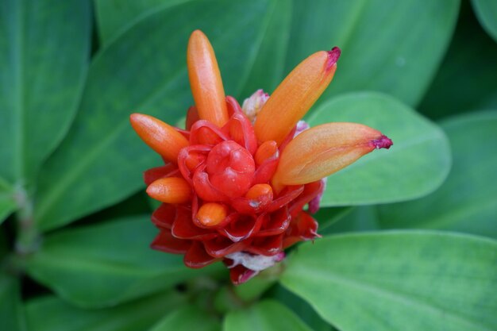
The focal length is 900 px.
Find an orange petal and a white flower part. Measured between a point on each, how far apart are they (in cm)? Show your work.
Orange petal: at (326, 152), depth ≈ 26.6 cm
White flower part: at (254, 260), depth ≈ 29.8 cm
Offset across the image ≈ 4.2 cm
Depth offset = 29.8 - 26.6 = 3.2 cm
Total distance = √(offset across the image² + depth offset²) = √(4.2² + 3.2²) = 5.3 cm
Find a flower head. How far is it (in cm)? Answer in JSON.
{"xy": [245, 166], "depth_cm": 27.3}
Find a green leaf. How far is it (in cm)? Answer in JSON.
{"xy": [107, 263], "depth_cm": 39.3}
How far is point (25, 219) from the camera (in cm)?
39.9
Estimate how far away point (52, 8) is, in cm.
39.8
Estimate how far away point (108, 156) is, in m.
0.393
